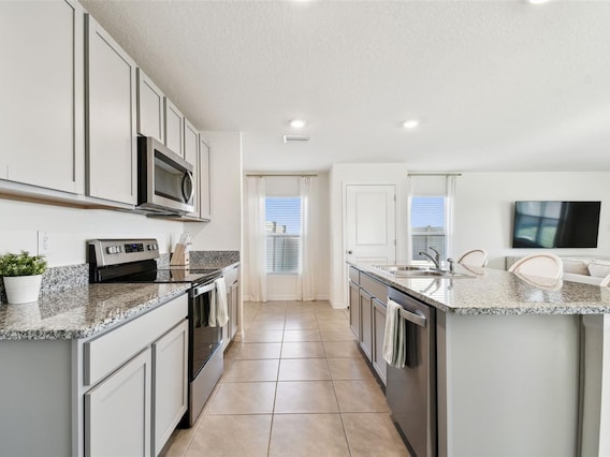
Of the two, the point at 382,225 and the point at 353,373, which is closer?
the point at 353,373

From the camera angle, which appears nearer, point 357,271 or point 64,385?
point 64,385

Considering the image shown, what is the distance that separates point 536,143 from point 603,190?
317 cm

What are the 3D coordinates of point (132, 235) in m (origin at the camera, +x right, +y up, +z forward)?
(-1.37, -0.06, 2.41)

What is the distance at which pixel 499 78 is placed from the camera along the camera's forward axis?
2.27 m

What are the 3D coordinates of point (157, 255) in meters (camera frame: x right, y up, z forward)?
(-1.28, -0.24, 2.62)

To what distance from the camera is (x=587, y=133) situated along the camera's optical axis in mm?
3556

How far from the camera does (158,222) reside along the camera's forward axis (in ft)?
9.37

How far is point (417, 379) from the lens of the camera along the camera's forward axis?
1465 mm

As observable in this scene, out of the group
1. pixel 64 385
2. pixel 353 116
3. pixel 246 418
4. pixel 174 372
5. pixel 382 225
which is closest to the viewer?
pixel 64 385

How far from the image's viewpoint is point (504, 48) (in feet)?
6.20

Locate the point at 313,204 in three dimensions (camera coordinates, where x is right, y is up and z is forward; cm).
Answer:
(14, 44, 554)

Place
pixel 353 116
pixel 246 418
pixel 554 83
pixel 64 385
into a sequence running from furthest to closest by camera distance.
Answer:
pixel 353 116 → pixel 554 83 → pixel 246 418 → pixel 64 385

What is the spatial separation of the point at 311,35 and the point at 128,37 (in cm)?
107

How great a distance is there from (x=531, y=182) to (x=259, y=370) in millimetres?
5931

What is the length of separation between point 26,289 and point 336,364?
2.26m

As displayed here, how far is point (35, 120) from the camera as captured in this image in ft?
3.67

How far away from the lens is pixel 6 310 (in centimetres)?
114

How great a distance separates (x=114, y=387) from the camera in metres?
1.07

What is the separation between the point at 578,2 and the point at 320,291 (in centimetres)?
475

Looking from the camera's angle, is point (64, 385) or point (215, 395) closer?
point (64, 385)

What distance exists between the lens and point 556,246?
5657 mm

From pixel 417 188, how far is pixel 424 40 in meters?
4.04
